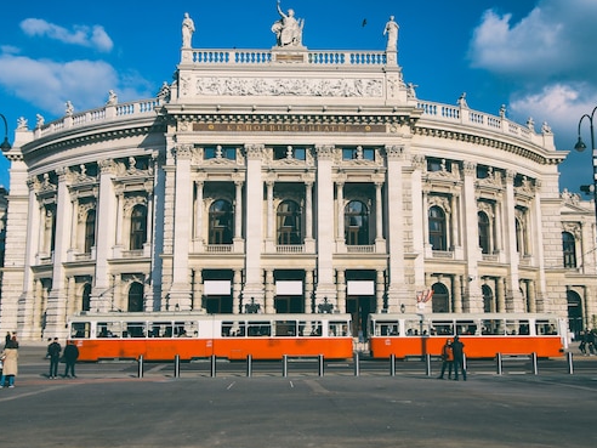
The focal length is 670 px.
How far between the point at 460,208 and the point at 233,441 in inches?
1819

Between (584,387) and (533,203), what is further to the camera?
(533,203)

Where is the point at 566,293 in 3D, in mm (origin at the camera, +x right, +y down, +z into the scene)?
(25814, 6673, 64686)

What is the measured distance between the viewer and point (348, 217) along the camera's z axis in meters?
52.4

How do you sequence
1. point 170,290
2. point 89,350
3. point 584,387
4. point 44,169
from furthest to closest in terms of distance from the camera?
1. point 44,169
2. point 170,290
3. point 89,350
4. point 584,387

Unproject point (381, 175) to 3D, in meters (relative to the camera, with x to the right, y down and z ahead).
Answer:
(6.30, -3.68, 50.72)

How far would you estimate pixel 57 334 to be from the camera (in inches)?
2080

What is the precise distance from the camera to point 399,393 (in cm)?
2015

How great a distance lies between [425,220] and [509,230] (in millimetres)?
8834

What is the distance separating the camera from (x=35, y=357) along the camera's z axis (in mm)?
42570

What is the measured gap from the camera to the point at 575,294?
70.0 metres

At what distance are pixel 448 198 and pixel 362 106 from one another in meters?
11.9

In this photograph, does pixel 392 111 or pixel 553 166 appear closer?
pixel 392 111

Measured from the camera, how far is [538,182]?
62.3m

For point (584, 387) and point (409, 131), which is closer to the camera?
point (584, 387)

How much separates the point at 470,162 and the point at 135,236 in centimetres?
2817

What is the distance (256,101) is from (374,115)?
8.89m

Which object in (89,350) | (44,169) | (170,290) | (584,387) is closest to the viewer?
(584,387)

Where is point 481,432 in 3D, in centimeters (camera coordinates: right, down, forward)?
(348, 397, 1273)

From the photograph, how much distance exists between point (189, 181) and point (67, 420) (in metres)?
35.8

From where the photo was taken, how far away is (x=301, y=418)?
1469 cm

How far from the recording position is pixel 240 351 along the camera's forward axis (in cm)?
3765

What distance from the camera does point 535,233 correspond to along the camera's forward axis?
61.5 m
